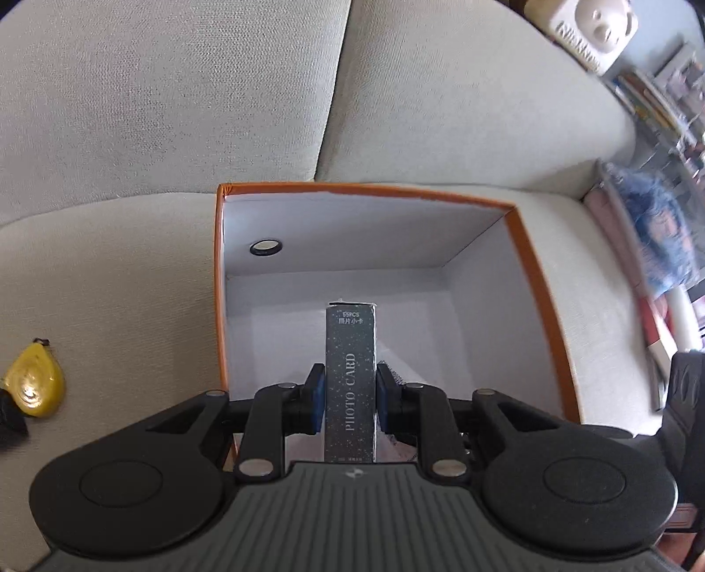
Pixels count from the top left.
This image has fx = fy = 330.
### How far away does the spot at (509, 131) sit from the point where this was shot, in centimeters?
45.5 cm

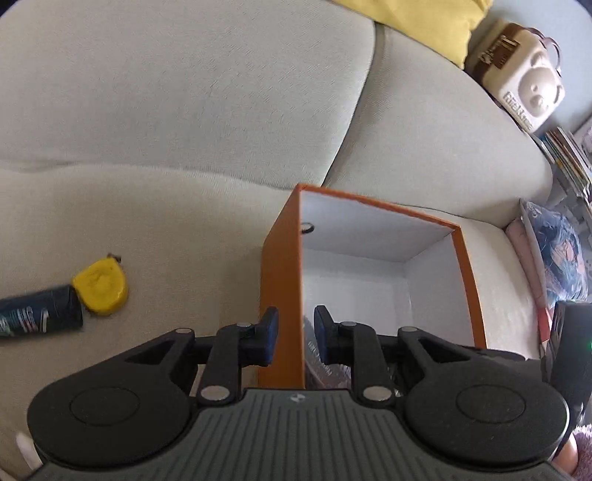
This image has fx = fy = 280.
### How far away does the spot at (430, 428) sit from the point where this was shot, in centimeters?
4.3 cm

